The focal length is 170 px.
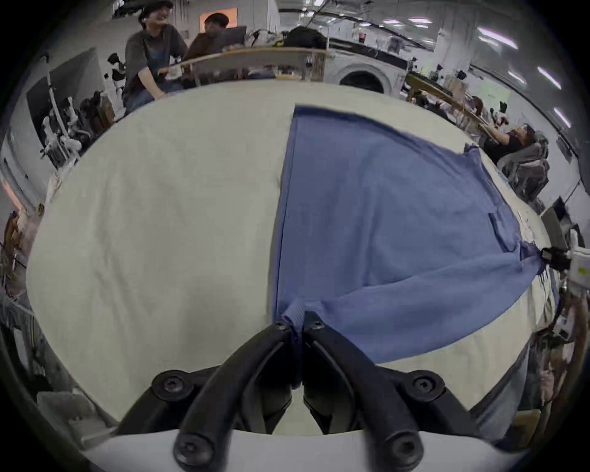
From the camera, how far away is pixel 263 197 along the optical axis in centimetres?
19.0

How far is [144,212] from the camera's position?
0.543 feet

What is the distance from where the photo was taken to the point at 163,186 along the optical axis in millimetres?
185

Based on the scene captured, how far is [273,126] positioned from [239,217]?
203 millimetres

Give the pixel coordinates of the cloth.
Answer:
[400,223]

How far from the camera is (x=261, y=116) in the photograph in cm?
29.8

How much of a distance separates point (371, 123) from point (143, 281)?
43.8 cm

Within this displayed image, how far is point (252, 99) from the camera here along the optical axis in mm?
378

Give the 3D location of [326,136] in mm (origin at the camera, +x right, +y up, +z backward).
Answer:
(50, 164, -254)

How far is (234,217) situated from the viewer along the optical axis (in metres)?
0.176

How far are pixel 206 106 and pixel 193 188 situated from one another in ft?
1.171

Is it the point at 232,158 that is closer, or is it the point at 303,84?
the point at 232,158

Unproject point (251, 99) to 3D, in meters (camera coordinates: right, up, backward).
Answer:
(-0.119, 0.376, -0.375)

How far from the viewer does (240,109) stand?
0.322 meters

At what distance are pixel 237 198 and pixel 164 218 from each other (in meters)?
0.091

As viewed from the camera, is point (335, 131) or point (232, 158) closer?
point (232, 158)

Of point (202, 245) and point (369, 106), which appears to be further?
point (369, 106)

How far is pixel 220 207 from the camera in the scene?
0.177 metres
